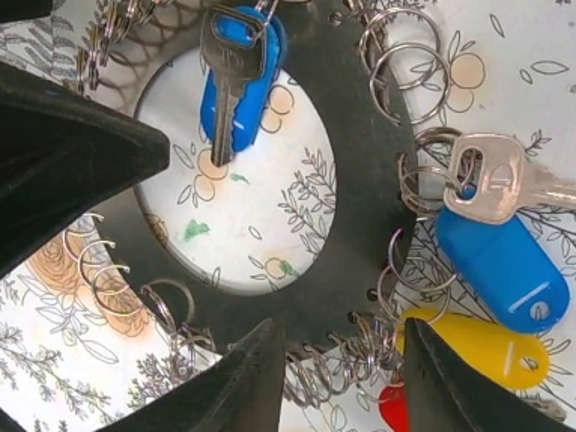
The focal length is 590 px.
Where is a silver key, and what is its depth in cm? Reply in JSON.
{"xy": [513, 184], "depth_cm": 16.1}
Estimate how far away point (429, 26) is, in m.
0.166
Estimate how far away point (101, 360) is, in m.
0.267
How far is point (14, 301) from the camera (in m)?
0.281
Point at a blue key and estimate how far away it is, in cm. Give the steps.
Pixel: (500, 259)
Opposite edges: (469, 220), (550, 326)
Span in pixels = sqrt((550 - 469)**2 + (326 - 220)**2) = 133 px
Physical span ~ 3.8 cm
Distance = focal length * physical span / span in pixels = 590 * 3.8 / 133 = 16.9 cm
